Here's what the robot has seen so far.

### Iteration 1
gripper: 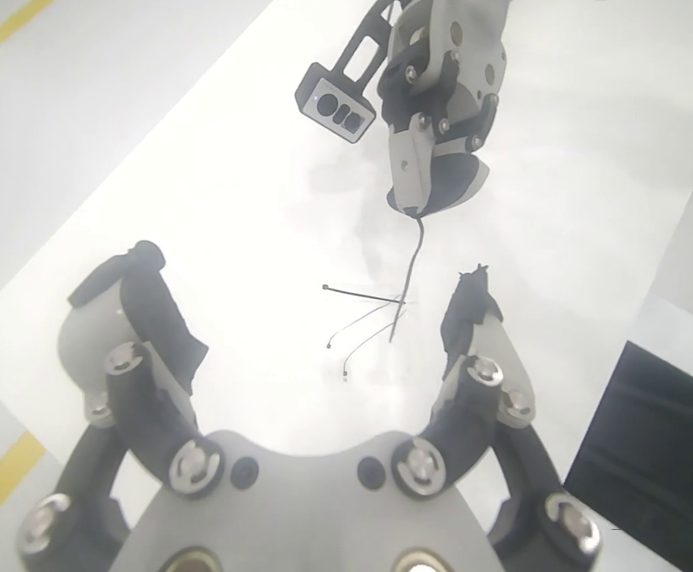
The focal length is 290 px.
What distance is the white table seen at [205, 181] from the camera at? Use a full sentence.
The white table seen at [205, 181] lies at roughly 34.8 cm from the camera.

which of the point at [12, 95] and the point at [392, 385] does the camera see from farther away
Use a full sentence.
Out of the point at [12, 95] and the point at [392, 385], the one further from the camera is the point at [12, 95].

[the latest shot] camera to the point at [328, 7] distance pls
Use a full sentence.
The estimated depth of the point at [328, 7] from the camera is 40.1 cm.


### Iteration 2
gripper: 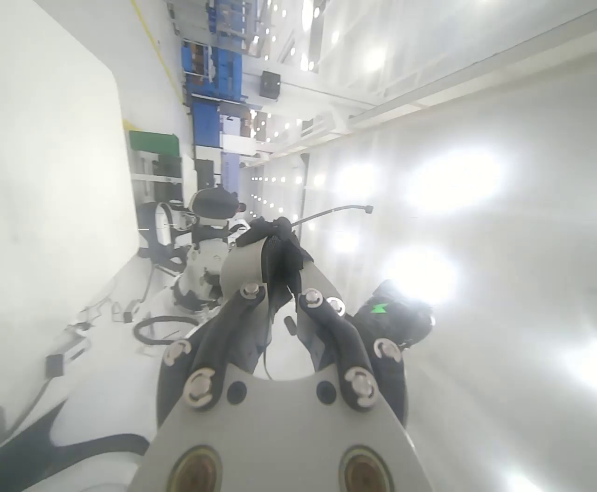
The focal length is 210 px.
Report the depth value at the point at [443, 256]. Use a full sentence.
From the viewpoint of this photo, the point at [443, 256] is 357.3 cm away.

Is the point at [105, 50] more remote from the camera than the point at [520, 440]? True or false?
False

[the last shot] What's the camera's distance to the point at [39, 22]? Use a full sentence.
The point at [39, 22] sits 37.6 cm from the camera.

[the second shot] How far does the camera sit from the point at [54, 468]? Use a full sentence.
Seen from the camera, the point at [54, 468] lies at a depth of 34.5 cm.

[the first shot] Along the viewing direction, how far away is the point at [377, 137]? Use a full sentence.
The point at [377, 137] has a depth from the camera of 36.8 cm.

